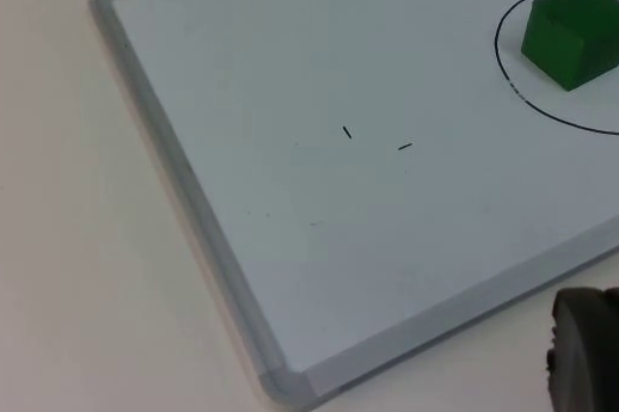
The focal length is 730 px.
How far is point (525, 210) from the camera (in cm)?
45.6
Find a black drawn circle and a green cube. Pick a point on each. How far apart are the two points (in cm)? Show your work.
Black drawn circle: at (596, 130), depth ≈ 49.7 cm
Green cube: at (578, 32), depth ≈ 48.4 cm
Offset across the image ≈ 6.6 cm
Depth offset = 49.7 - 48.4 = 1.3 cm
Distance = √(offset across the image² + depth offset²) = √(6.6² + 1.3²) = 6.7 cm
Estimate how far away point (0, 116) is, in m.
0.530
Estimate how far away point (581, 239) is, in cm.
44.3
